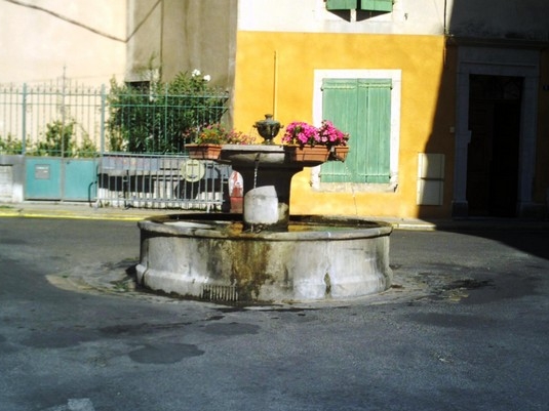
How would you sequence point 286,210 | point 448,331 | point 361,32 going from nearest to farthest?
point 448,331 < point 286,210 < point 361,32

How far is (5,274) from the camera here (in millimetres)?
9441

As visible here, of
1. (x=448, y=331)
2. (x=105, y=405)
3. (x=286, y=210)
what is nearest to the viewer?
(x=105, y=405)

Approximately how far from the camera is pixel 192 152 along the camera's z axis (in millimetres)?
9251

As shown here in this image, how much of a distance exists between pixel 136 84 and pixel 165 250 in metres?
13.9

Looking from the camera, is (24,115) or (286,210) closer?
(286,210)

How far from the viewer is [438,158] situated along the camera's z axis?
18.6m

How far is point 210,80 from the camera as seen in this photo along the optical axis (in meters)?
19.5

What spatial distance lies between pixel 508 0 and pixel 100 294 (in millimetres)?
13059

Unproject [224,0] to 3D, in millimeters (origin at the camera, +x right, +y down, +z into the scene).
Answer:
(-1047, -4276, 18964)

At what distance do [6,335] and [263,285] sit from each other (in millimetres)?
2472

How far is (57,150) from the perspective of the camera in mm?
19765

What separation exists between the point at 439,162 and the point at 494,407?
550 inches

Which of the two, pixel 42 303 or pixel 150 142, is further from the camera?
pixel 150 142

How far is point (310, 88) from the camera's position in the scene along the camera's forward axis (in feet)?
60.8

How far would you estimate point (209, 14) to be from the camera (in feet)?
63.8

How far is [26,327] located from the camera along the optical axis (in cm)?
680

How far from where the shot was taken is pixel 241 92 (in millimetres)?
18648

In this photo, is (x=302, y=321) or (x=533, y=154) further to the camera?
(x=533, y=154)

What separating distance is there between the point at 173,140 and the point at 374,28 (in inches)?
186

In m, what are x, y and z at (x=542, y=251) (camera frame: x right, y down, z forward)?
(3.79, 0.65, 12.82)

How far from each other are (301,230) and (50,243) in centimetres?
401

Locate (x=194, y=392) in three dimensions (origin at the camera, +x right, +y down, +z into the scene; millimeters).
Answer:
(-451, 1052, 5130)
